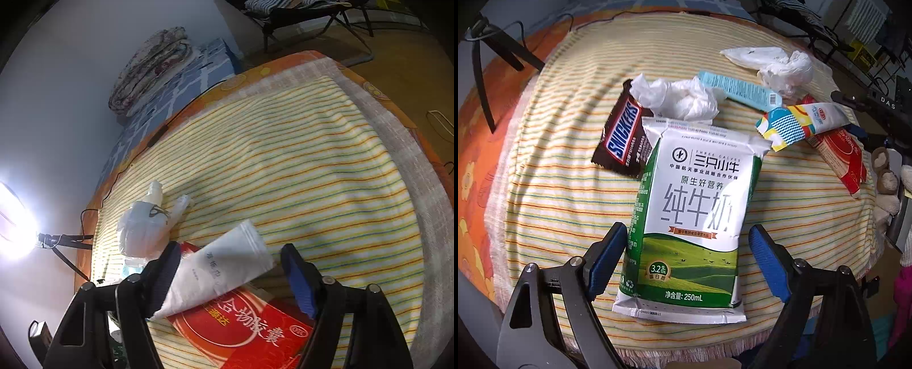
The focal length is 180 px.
Quick one: depth of the surface at (597, 181), in inches? Answer: 5.1
Depth reading at the patterned tube at (800, 124), in inches? Answer: 5.6
Find the distance between the white plastic bag at (778, 63) and the camera. (in inches) Answer: 6.1
How far from the camera would you say the flattened green-and-white milk carton at (694, 215) is, in inches? Answer: 4.1
What is the distance between the camera and the striped cloth at (551, 198), in inches? Answer: 4.7
